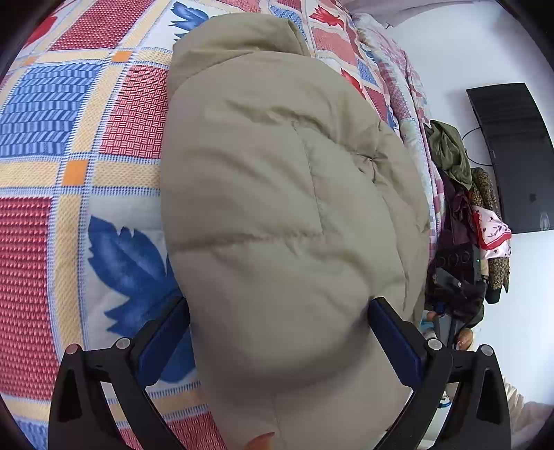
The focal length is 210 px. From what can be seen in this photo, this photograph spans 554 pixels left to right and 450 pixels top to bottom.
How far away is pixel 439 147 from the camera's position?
511 mm

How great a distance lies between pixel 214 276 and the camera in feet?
0.31

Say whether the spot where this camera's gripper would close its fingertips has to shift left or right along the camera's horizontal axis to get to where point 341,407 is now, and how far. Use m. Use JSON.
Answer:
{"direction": "right", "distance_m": 0.038}

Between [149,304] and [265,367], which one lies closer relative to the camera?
[265,367]

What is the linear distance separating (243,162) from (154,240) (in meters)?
0.09

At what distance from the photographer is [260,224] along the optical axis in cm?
9.2

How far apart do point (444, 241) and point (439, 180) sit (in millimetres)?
203

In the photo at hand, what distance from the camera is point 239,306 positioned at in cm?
9.1

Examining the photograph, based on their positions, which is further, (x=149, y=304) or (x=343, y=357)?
(x=149, y=304)

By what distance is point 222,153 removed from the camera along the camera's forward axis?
9.0 centimetres

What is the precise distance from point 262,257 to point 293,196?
3.1 cm

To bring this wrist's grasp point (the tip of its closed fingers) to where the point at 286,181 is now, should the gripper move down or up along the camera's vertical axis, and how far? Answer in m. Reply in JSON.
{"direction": "up", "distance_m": 0.060}

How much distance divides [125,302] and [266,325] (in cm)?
10.1

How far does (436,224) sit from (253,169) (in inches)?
25.64

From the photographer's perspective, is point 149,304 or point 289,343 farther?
point 149,304

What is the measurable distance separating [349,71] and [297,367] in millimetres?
527

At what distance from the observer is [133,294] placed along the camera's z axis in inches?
4.62

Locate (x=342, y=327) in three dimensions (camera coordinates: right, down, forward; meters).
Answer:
(0.033, 0.047, 0.101)

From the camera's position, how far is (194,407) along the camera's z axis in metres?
0.12

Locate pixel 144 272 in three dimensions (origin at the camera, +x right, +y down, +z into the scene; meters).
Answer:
(-0.092, 0.024, 0.124)

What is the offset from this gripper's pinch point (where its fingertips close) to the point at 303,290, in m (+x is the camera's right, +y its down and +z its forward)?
(0.011, -0.011, -0.036)

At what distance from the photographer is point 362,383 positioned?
10.3 centimetres

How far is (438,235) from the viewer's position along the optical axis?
0.52 m

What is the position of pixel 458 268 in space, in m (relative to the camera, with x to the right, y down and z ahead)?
(0.277, 0.049, 0.242)

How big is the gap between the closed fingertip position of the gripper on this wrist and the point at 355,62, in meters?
0.56
